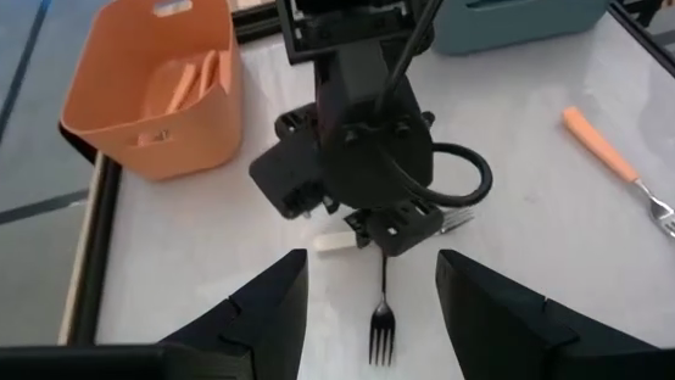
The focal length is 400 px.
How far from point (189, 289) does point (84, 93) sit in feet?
0.893

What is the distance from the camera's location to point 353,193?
23.8 centimetres

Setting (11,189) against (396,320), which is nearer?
(396,320)

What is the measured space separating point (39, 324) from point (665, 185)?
1.807 meters

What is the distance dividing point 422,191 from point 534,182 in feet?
0.908

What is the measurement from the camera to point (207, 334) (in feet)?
0.200

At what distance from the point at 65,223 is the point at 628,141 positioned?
1922mm

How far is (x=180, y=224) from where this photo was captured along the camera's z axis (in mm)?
486

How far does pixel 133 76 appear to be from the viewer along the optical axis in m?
0.588

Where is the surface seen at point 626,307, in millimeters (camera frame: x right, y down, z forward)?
(272, 111, 365)

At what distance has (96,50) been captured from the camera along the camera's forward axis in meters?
0.520

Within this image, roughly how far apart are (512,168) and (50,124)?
2.354 m

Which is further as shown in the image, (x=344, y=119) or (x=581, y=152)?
(x=581, y=152)

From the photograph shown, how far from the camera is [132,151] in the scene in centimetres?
45.8

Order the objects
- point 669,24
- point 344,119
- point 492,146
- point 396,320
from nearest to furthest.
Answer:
point 344,119 → point 396,320 → point 492,146 → point 669,24

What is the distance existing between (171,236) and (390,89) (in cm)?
37.4

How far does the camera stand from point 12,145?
201.6 centimetres

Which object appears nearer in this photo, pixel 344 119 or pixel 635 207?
pixel 344 119

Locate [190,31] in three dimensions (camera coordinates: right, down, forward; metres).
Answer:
(-0.230, -0.249, 0.620)

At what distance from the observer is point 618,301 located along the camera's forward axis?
369mm

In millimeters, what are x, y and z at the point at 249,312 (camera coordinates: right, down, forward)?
(-16, 22, 69)

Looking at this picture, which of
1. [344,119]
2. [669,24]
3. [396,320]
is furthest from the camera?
[669,24]

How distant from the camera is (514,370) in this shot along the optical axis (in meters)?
0.068
